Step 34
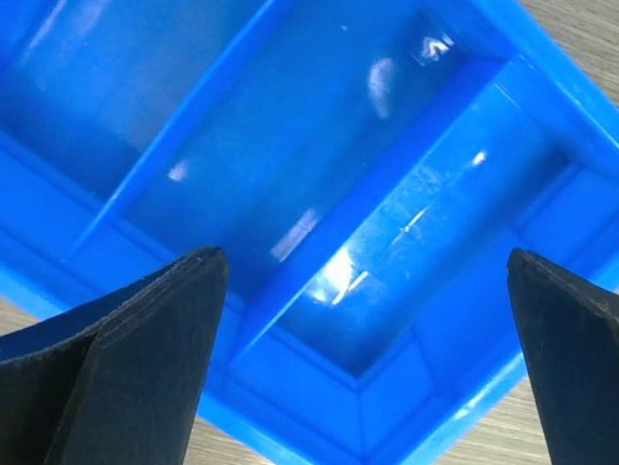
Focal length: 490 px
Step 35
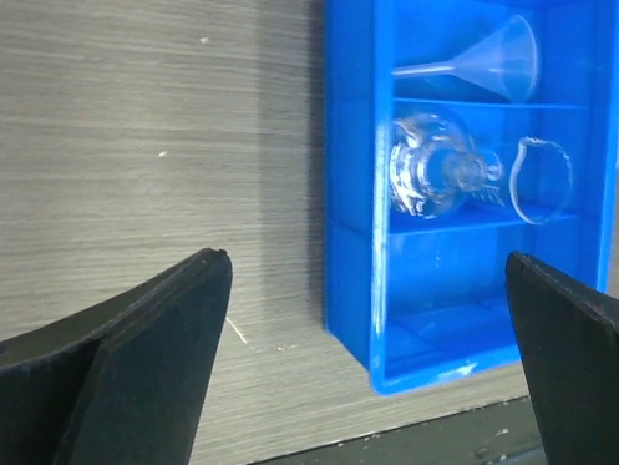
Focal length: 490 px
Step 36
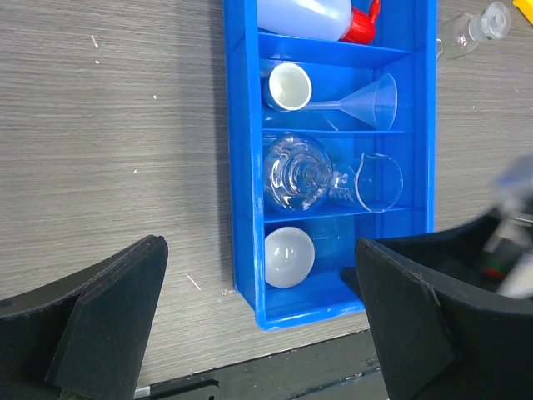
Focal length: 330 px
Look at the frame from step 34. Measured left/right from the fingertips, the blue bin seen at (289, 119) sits 4.0 centimetres left.
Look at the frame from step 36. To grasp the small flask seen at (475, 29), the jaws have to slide right.
